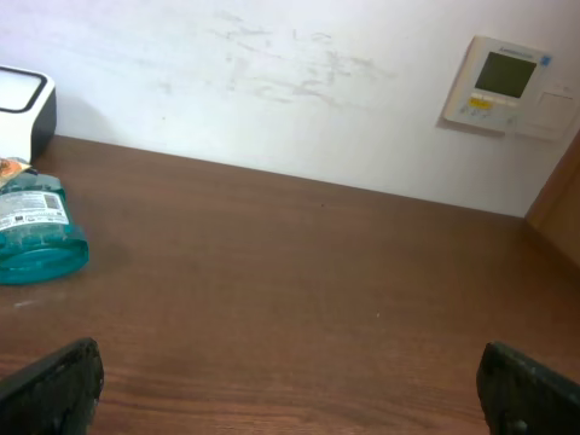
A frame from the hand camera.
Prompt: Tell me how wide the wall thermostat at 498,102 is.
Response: around 128 mm

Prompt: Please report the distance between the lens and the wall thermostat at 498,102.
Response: around 619 mm

